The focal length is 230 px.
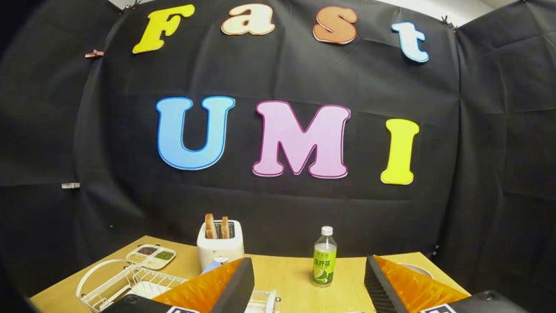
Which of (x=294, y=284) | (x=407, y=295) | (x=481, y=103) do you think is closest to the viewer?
(x=407, y=295)

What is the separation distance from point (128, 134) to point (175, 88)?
29.0 cm

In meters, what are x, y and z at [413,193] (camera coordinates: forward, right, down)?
(0.834, 0.564, 0.178)

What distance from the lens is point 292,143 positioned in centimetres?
81.3

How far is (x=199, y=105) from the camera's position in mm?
815

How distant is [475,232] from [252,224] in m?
0.977

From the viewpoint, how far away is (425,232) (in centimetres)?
83.7

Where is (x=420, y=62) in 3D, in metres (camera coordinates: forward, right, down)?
(0.848, 0.647, -0.529)

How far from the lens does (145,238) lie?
782 mm

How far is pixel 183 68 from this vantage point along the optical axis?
0.820 meters

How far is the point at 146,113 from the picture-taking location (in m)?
0.814

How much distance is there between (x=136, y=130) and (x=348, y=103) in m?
0.861

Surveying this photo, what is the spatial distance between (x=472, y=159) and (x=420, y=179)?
31.2 centimetres

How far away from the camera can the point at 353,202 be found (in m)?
0.820

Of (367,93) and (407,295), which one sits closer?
(407,295)

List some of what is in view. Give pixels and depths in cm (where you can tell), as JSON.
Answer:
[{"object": "white wire dish rack", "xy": [104, 285]}, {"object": "white plate", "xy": [146, 290], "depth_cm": 43.6}, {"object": "white toaster", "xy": [220, 244], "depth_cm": 52.7}, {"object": "green-labelled bottle", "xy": [323, 257], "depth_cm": 53.0}]

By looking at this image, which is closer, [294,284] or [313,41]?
[294,284]

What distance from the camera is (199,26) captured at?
82.3 centimetres
